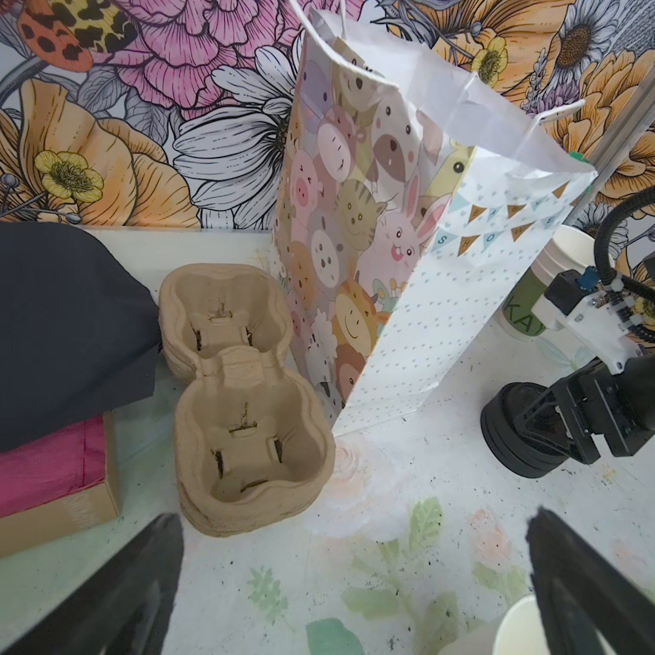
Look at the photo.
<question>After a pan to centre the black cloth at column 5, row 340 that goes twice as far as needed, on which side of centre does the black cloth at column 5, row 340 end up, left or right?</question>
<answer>Right</answer>
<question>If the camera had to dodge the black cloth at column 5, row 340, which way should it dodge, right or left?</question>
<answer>Right</answer>
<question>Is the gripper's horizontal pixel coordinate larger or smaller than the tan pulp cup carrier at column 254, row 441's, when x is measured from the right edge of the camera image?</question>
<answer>Smaller</answer>
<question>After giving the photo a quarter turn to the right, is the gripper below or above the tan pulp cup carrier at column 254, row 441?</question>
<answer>Below</answer>
